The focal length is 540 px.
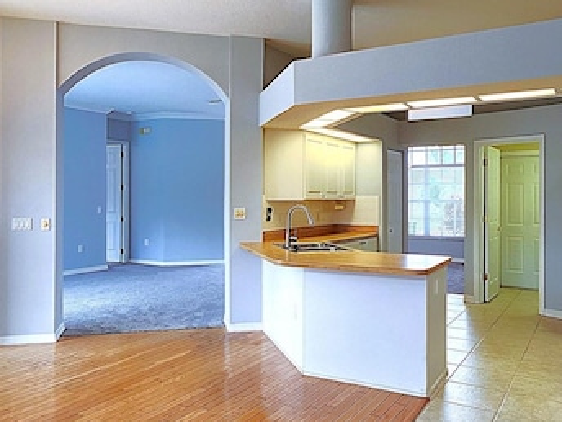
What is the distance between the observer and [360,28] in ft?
16.8

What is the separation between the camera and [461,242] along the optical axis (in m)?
10.5

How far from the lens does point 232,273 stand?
5.48 meters

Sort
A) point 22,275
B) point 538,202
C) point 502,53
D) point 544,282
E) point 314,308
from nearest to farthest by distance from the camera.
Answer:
point 502,53 → point 314,308 → point 22,275 → point 544,282 → point 538,202

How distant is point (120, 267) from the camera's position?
1025 cm

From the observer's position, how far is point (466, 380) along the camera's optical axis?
4.04 meters

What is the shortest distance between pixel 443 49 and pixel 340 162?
11.4 feet

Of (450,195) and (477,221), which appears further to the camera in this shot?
(450,195)

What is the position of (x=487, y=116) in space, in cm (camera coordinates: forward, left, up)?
(696, -268, 122)

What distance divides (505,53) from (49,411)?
3657 millimetres

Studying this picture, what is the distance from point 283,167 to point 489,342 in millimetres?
2718

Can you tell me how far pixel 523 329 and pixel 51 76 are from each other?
534 cm

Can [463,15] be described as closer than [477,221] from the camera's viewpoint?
Yes

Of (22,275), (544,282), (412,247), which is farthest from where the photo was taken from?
(412,247)

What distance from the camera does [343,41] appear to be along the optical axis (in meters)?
4.13

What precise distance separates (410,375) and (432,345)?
0.26 metres

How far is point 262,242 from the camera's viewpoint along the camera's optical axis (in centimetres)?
552

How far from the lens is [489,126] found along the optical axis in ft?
22.8

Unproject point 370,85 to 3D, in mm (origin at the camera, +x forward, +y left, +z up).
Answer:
(3791, -629, 884)

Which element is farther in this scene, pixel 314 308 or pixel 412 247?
pixel 412 247

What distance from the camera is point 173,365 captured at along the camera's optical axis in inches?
173

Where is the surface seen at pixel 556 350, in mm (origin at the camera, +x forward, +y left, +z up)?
(4828, -2464, -1252)

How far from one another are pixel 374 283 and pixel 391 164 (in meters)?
4.24
